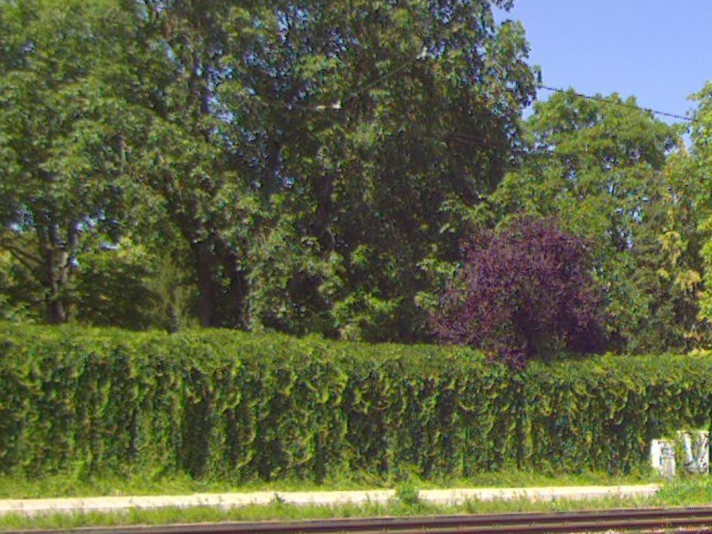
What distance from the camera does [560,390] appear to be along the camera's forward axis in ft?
78.9

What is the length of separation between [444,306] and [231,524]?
1029 cm

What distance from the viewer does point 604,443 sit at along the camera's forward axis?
24458 mm

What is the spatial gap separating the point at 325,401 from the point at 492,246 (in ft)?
16.7

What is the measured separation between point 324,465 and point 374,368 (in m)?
2.16

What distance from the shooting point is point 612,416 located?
80.8ft

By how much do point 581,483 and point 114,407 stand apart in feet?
28.1

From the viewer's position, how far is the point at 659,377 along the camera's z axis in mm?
24981

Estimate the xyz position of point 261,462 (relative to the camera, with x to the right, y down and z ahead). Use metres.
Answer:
(-1.81, 3.68, 21.49)

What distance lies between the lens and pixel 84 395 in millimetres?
20382

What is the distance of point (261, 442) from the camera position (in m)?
21.5

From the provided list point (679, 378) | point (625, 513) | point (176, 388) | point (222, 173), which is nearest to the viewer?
point (625, 513)

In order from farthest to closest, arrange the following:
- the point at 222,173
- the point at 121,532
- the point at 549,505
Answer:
the point at 222,173 → the point at 549,505 → the point at 121,532

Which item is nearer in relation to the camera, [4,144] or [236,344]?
[236,344]

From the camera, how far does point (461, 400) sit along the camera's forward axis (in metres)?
23.1

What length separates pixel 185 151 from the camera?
27397 mm

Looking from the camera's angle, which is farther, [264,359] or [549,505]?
[264,359]

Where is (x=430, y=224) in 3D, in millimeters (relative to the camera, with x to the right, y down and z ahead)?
(1939, -1032, 27804)

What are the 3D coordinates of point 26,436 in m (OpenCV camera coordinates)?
(-5.63, 2.88, 19.91)

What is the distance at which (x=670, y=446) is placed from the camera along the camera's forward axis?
81.3ft

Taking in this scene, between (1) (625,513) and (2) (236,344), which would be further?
(2) (236,344)

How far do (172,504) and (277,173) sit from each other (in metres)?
18.1

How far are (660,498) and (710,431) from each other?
7841mm
